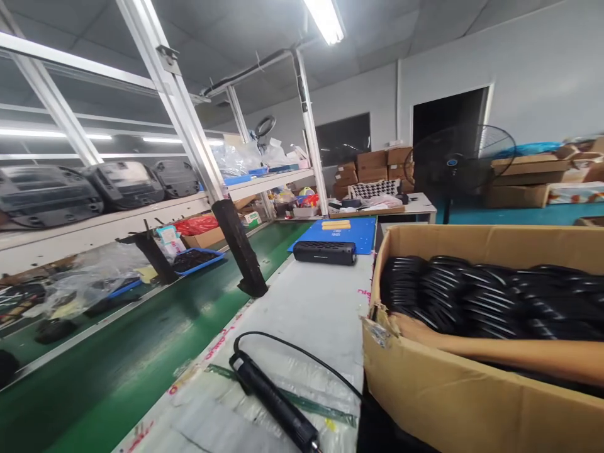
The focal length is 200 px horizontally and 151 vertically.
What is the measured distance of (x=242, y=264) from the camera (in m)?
0.56

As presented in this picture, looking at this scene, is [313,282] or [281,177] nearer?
[313,282]

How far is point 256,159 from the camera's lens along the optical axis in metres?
0.95

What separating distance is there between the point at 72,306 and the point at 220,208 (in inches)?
35.89

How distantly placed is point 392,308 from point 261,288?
1.180 ft

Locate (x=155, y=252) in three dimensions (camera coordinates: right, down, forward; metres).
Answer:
(-0.597, 0.143, 0.729)

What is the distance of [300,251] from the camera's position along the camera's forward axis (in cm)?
78.3

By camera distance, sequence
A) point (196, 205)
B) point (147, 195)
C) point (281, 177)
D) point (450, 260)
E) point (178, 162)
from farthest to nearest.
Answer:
1. point (281, 177)
2. point (450, 260)
3. point (196, 205)
4. point (178, 162)
5. point (147, 195)

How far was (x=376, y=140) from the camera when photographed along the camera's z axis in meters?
3.25

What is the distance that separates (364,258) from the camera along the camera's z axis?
2.612ft

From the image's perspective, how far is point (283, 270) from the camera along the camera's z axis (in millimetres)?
776

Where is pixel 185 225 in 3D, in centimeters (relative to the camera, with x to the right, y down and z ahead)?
(-77.1, -0.5, 120.4)

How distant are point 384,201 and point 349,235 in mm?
555

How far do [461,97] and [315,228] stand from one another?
10.806ft

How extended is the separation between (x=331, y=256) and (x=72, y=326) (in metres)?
0.98

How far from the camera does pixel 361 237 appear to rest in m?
1.00

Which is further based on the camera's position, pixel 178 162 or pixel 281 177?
pixel 281 177

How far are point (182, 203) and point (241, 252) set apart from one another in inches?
8.98

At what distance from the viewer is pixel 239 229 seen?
1.699 feet

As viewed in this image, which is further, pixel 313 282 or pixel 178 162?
pixel 313 282

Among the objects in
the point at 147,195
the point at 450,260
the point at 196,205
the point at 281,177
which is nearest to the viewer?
the point at 147,195

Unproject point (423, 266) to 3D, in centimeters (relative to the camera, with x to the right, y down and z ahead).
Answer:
(38.7, 17.1, 70.4)

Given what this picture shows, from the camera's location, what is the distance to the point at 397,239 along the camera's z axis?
75.0 centimetres
